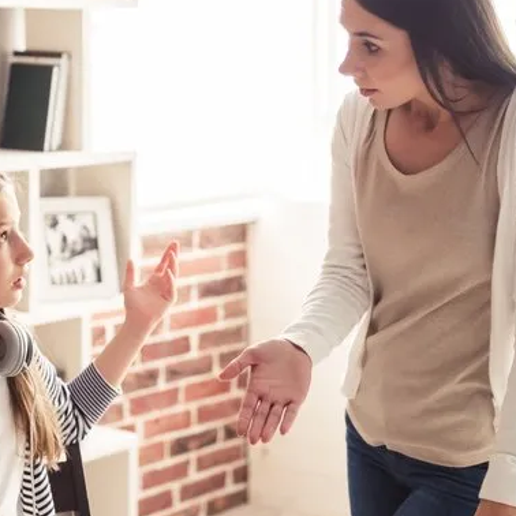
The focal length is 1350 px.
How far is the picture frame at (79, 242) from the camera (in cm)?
344.1
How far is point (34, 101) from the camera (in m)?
3.354
